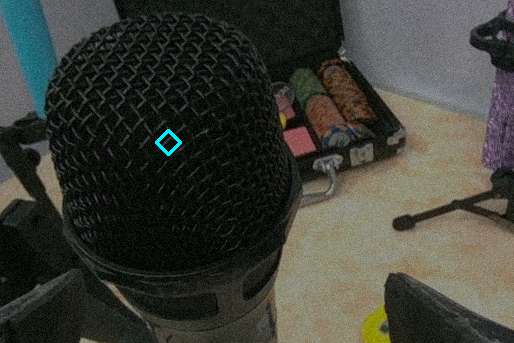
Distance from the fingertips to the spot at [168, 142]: 65 mm.
